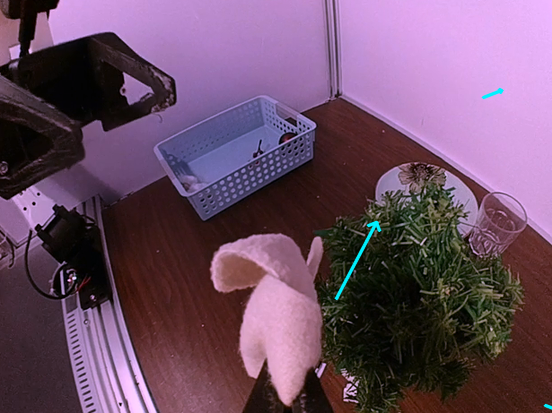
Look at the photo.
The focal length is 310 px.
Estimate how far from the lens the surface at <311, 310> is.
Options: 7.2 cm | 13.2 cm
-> 7.2 cm
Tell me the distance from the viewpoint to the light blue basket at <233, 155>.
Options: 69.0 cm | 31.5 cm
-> 69.0 cm
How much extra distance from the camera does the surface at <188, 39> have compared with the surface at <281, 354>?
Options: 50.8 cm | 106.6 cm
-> 50.8 cm
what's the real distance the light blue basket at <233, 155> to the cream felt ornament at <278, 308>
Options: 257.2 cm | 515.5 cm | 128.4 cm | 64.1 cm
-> 64.1 cm
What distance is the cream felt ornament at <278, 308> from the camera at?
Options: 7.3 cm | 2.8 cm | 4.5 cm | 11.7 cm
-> 7.3 cm
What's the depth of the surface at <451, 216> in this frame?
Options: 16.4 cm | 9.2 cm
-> 16.4 cm
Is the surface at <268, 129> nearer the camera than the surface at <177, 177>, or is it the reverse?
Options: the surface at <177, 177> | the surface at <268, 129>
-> the surface at <177, 177>
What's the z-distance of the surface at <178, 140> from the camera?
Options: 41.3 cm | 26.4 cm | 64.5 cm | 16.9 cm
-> 64.5 cm
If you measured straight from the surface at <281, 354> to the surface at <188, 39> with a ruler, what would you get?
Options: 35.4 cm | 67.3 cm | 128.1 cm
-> 67.3 cm
